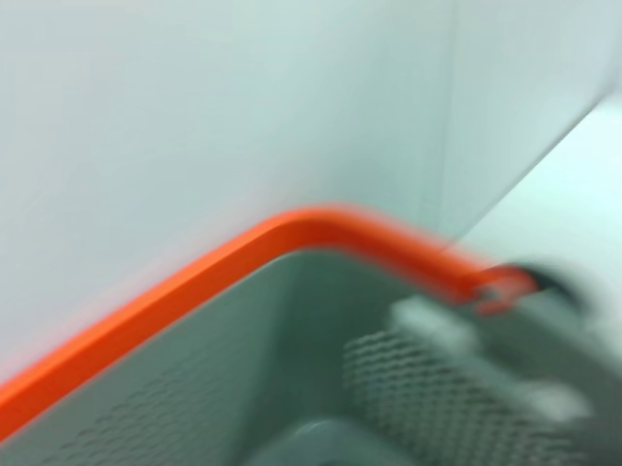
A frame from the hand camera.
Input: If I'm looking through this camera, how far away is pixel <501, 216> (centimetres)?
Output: 66.6 centimetres
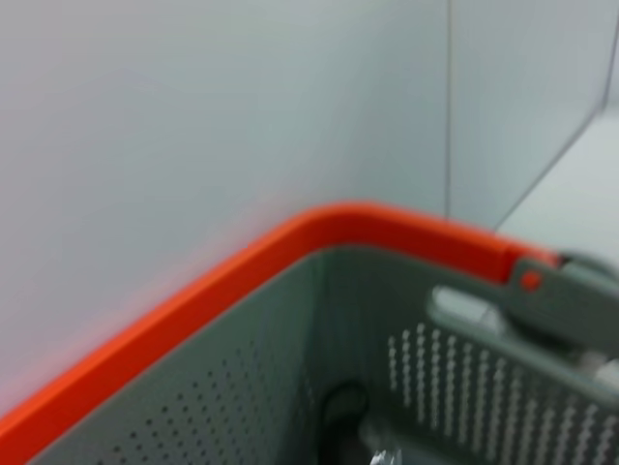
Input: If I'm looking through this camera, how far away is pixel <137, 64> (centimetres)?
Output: 24.8 centimetres
